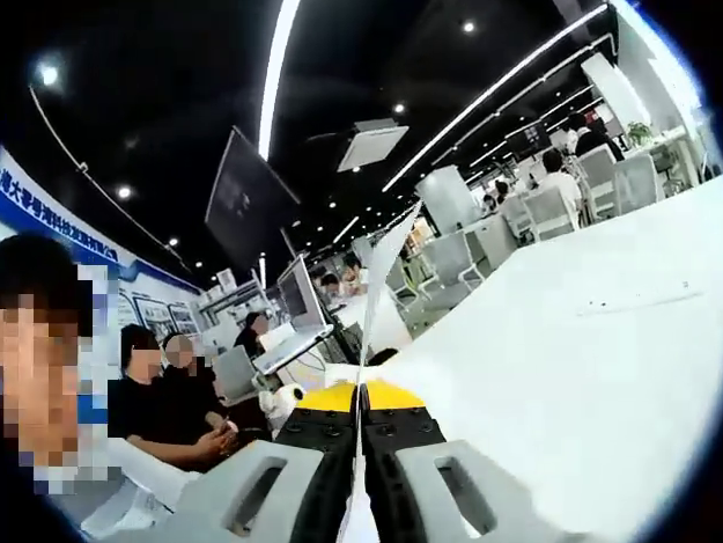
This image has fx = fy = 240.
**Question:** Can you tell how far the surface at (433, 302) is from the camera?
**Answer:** approximately 7.4 feet

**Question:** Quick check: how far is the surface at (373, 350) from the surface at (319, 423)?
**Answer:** approximately 6.9 feet

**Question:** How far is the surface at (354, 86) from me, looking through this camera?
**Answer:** approximately 7.4 feet

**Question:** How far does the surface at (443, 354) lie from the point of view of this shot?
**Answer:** approximately 1.7 feet

